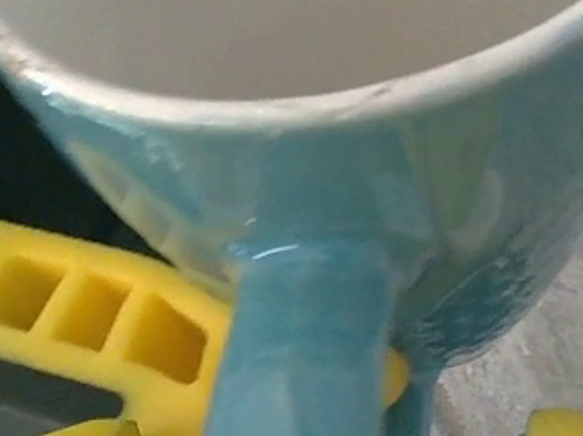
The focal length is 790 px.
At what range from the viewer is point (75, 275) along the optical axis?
4.47 inches

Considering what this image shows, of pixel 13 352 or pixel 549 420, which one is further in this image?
pixel 13 352

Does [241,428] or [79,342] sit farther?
[79,342]

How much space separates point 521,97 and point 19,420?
7.8 cm

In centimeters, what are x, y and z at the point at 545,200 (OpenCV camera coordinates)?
(2.5, -0.2, 7.7)

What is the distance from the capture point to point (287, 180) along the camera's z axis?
0.219ft

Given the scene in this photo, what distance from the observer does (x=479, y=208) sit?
73 millimetres

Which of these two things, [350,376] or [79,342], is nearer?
[350,376]

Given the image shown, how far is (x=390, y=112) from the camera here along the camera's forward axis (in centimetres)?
6.0

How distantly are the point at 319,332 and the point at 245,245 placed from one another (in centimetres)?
1.2

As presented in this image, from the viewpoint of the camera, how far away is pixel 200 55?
0.109 metres

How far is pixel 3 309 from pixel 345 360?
6.3 cm

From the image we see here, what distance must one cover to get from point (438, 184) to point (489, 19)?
0.055 metres

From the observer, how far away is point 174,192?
72 mm

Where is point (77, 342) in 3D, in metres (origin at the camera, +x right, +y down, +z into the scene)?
(-0.029, 0.017, 0.109)

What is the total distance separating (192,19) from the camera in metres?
0.107

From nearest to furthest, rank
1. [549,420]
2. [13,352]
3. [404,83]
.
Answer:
[404,83] < [549,420] < [13,352]

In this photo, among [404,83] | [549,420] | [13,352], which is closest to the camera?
[404,83]

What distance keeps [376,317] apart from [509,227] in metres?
0.017

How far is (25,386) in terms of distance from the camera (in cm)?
10.5

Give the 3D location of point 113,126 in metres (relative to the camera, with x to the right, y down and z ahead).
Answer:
(-0.015, -0.008, 0.066)

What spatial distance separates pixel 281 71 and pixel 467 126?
0.193 ft

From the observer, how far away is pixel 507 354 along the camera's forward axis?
0.394 metres
